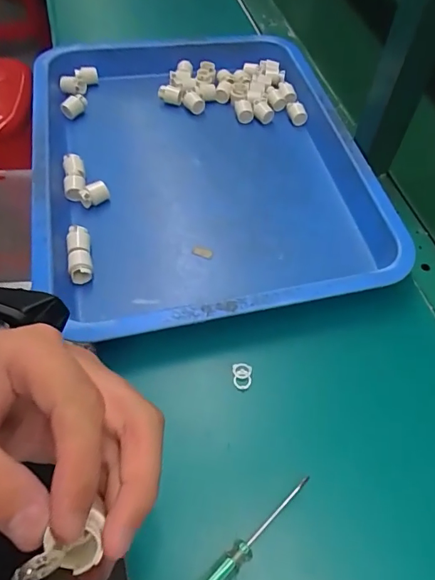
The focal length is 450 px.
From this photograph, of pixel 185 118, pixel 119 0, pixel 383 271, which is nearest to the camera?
pixel 383 271

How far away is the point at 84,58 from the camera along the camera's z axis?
0.590 m

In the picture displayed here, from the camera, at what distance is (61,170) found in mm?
495

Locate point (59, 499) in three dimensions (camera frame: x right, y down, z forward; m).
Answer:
(-0.052, 0.069, 0.158)

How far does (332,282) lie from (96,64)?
0.434 meters

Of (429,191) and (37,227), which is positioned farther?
(429,191)

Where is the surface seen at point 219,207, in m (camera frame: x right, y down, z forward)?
(0.003, -0.088, 0.477)

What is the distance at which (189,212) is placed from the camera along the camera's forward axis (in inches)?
18.88

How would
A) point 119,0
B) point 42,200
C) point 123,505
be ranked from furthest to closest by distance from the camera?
point 119,0
point 42,200
point 123,505

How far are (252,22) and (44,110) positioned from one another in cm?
41.6

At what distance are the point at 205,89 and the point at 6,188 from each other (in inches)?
24.67

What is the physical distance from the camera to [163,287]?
428 millimetres

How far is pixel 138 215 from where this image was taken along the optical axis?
0.484m

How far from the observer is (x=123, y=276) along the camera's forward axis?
0.435m

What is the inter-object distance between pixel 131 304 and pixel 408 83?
0.334m

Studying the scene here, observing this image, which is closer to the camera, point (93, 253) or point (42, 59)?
point (93, 253)

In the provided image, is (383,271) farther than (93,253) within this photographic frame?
No

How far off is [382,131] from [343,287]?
21.3cm

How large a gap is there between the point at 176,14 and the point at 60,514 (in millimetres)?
944

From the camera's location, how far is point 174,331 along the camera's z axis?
0.373m

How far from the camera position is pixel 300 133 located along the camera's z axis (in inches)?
22.38

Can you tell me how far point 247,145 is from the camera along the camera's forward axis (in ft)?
1.839

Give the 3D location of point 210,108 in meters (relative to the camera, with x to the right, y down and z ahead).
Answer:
(-0.008, -0.237, 0.587)
